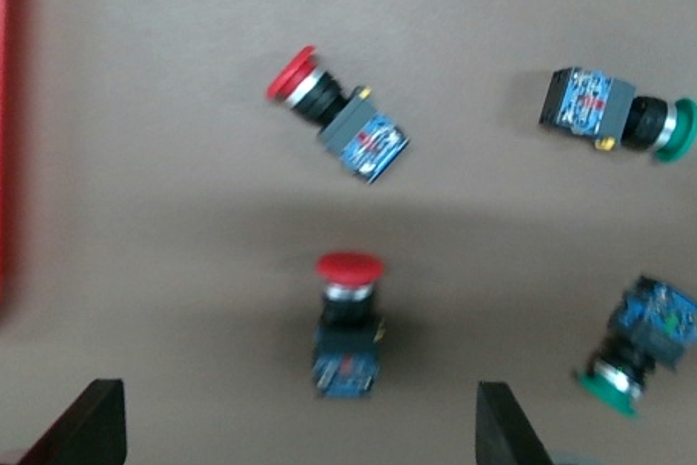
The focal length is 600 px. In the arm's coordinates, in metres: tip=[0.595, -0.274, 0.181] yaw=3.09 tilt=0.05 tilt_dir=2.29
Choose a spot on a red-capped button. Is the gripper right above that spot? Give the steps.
Red-capped button: at (346, 269)
Going straight down, the gripper lands at: (312, 235)
Error right in the picture ≈ 0.019 m
Error up in the picture ≈ -0.014 m
Picture right, in the arm's axes = (cos(yaw), sin(yaw)) = (cos(3.09), sin(3.09)) = (-0.999, 0.052)
Picture up, in the arm's axes = (-sin(yaw), cos(yaw)) = (-0.052, -0.999)
Move = error right · picture right + error up · picture up = 0.019 · (-0.999, 0.052) + (-0.014) · (-0.052, -0.999) = (-0.018, 0.015) m
Goal = tip + move = (0.595, -0.274) + (-0.018, 0.015) = (0.577, -0.259) m
Length of the move = √((-0.018)² + 0.015²) = 0.023 m
Lined up (within 0.02 m)? 0.023 ≥ 0.02, so no
